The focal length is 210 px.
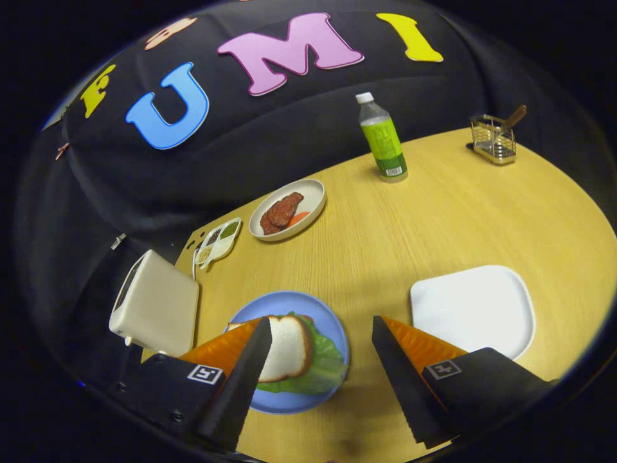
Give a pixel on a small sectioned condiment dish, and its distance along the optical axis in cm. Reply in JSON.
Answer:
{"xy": [216, 242], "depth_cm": 54.1}

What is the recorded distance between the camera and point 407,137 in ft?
1.799

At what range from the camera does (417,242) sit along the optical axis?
10.63 inches

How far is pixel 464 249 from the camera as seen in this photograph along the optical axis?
0.219 meters

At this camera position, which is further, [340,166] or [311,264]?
[340,166]

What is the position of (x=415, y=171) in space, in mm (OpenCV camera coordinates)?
(223, -149, 388)

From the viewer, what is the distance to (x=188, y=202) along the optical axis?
747 mm

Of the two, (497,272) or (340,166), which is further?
(340,166)

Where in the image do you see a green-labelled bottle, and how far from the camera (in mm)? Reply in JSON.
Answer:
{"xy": [382, 138], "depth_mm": 329}

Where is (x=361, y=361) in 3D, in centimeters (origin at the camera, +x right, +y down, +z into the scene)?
(5.5, 16.2, 18.3)

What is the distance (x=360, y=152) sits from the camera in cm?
60.5

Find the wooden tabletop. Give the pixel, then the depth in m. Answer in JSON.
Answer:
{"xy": [420, 218], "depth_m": 0.298}

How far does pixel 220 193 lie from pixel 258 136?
0.934 ft

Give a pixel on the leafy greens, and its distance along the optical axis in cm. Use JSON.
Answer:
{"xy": [322, 366], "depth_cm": 17.4}

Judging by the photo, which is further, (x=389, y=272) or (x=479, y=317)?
(x=389, y=272)

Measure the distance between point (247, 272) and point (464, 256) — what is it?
0.377m

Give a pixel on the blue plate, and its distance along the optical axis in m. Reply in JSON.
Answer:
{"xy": [291, 305], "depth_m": 0.274}

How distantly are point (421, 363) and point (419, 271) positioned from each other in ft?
0.618

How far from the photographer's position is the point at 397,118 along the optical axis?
508 mm

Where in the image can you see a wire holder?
(493,138)

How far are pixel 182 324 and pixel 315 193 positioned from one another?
1.431 ft

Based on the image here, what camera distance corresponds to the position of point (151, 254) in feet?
1.116

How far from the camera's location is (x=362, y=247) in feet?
1.038
